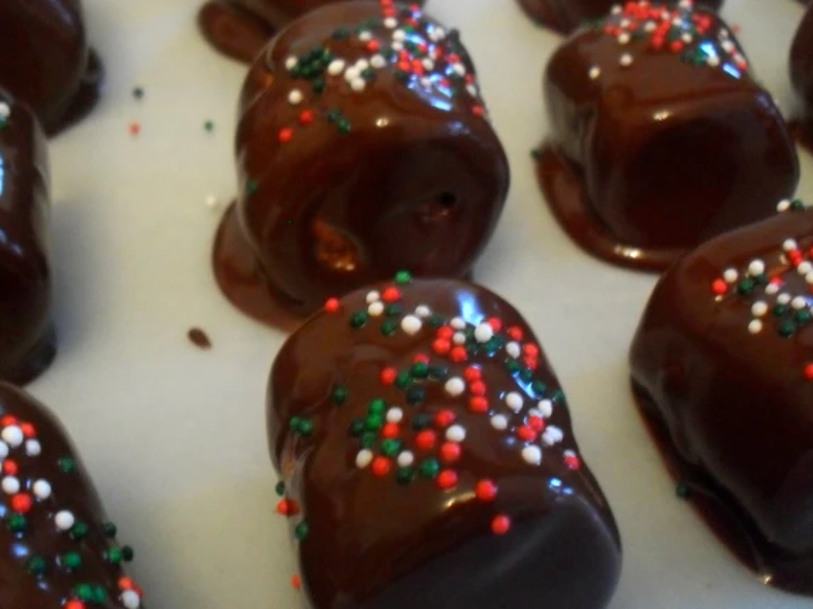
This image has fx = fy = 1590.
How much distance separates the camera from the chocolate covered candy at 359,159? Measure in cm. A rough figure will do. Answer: About 18 centimetres
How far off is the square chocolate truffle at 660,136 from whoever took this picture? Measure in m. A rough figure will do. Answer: About 0.19 metres
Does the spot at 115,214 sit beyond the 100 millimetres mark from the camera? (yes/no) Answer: Yes
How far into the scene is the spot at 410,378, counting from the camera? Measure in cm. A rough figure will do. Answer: About 15 centimetres
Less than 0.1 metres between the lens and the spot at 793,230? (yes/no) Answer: No
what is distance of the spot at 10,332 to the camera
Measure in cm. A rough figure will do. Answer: About 18 centimetres
